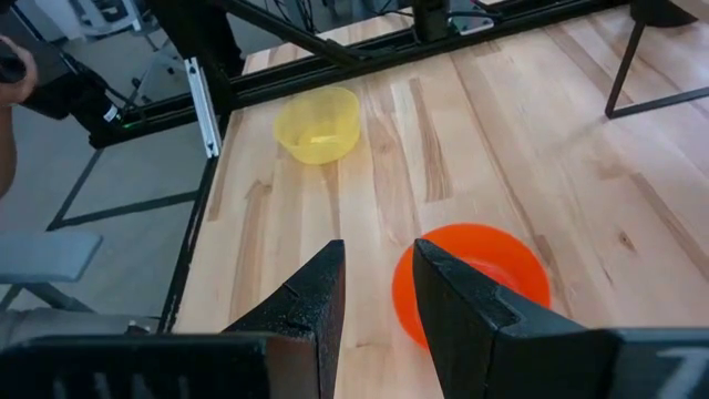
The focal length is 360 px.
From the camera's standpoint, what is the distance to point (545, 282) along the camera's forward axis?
0.266m

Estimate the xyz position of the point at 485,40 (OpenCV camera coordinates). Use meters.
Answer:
(0.208, -0.245, 0.554)

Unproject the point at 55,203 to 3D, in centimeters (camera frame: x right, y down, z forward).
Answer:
(-179.8, 2.4, 218.4)

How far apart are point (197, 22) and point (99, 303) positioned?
60.34 inches

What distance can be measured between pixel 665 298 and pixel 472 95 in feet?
1.019

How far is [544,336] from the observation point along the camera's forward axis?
0.052 m

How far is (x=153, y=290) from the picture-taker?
1529 mm

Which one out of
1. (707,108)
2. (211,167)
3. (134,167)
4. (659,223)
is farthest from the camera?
(134,167)

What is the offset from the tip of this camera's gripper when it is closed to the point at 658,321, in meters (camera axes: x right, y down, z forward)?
(0.221, 0.074, 0.160)

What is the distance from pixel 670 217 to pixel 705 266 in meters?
0.048

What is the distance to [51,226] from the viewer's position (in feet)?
6.700

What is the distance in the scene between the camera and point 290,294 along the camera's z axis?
2.75 inches

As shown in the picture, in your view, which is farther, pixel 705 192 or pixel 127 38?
pixel 127 38

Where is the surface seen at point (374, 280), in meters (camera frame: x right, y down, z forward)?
(0.024, 0.080, 0.355)

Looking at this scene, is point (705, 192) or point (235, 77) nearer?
point (705, 192)

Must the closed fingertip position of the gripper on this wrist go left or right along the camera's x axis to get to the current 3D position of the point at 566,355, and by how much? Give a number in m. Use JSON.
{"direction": "right", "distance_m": 0.016}

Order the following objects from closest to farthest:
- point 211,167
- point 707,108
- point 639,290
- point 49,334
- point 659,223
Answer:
point 639,290 → point 659,223 → point 707,108 → point 211,167 → point 49,334

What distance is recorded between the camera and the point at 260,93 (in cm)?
60.9

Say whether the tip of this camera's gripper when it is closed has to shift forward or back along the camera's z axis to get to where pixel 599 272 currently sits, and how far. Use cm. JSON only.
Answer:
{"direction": "forward", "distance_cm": 19.4}

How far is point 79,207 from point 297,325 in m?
2.565

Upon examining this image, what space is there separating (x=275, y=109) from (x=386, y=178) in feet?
0.872

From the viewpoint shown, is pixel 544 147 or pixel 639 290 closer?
pixel 639 290

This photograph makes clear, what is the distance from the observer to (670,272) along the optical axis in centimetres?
28.8

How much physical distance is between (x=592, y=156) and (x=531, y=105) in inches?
4.10

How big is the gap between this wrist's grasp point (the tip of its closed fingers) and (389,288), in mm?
247

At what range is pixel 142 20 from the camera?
241.3cm

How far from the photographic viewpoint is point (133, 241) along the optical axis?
1767mm
